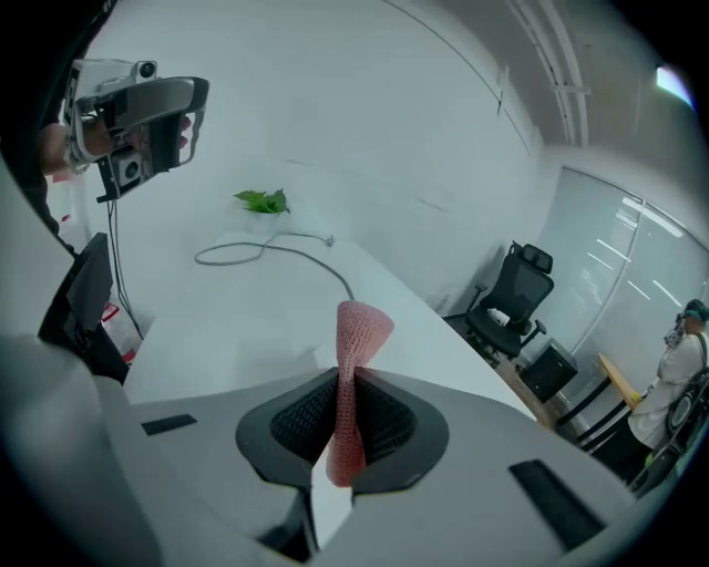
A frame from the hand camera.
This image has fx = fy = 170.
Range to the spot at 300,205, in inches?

26.5 inches

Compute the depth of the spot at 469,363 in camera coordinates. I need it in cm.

28.6 centimeters

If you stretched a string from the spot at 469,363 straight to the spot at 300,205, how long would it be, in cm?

79.3 centimeters

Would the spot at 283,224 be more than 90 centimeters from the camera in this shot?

no

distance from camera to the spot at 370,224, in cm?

85.1 centimeters

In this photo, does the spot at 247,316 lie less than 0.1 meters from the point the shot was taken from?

no

